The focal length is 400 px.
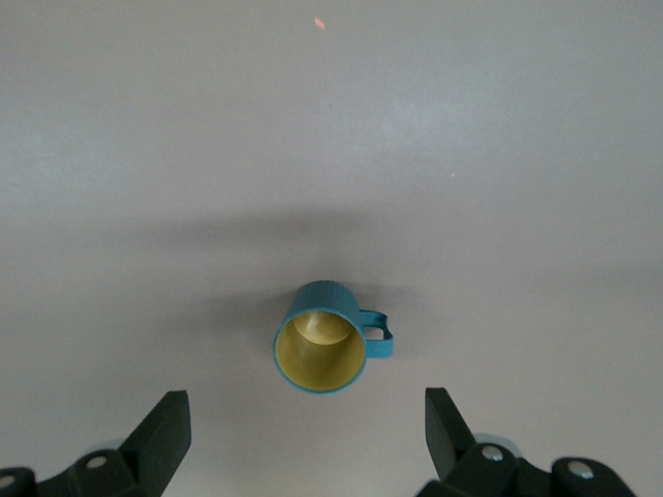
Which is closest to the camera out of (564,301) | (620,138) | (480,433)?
(620,138)

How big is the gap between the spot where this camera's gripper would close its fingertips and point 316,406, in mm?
327

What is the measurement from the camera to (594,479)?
3.57 inches

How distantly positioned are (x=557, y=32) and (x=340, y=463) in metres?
0.52

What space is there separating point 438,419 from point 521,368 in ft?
1.22

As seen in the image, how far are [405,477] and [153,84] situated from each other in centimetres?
52.3

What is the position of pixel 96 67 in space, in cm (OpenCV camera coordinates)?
(-23.8, -18.3, 39.9)

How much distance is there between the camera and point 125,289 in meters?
0.45

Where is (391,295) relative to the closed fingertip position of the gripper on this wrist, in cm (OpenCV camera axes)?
(7.2, -1.1, 27.1)

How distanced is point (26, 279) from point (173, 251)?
177mm

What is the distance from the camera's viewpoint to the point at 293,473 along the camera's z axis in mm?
487

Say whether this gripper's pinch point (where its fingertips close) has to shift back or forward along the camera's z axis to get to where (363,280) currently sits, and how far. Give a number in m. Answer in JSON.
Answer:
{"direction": "forward", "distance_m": 0.268}

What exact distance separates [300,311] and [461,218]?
193 millimetres

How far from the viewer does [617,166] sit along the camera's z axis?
0.40m

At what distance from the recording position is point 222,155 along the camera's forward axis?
1.350ft

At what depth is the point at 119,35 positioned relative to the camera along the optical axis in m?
0.39

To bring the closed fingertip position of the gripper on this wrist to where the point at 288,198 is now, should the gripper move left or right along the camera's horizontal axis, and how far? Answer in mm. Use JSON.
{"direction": "left", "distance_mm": 37}

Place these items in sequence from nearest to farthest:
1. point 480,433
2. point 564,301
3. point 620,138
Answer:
point 620,138, point 564,301, point 480,433

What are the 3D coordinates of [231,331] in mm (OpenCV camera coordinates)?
(-116, 92, 452)

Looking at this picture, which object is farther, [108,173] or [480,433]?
[480,433]

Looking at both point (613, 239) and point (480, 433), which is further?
point (480, 433)

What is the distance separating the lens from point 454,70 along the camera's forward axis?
385 mm

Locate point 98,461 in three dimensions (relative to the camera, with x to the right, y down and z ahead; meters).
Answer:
(-0.061, 0.055, 0.103)

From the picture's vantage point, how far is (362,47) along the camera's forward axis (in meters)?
0.38

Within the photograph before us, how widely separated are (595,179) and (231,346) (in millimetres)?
424

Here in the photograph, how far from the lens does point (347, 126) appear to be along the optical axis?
0.40 m

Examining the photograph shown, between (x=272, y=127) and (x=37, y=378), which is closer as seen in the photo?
(x=272, y=127)
